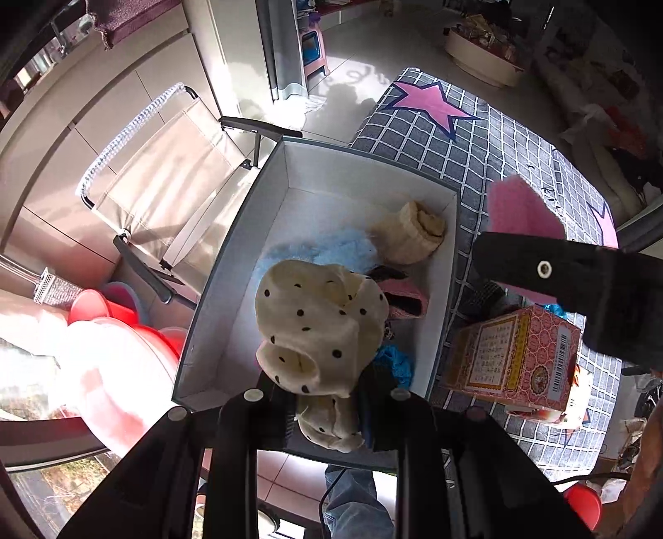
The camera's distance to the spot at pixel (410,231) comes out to 258 millimetres.
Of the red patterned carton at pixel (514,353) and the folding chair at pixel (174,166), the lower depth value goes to the red patterned carton.
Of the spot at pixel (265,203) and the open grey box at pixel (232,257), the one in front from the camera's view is the open grey box at pixel (232,257).
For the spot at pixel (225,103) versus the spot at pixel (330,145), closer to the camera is the spot at pixel (330,145).
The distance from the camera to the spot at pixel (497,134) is 401 millimetres.
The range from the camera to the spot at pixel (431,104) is 410 millimetres.
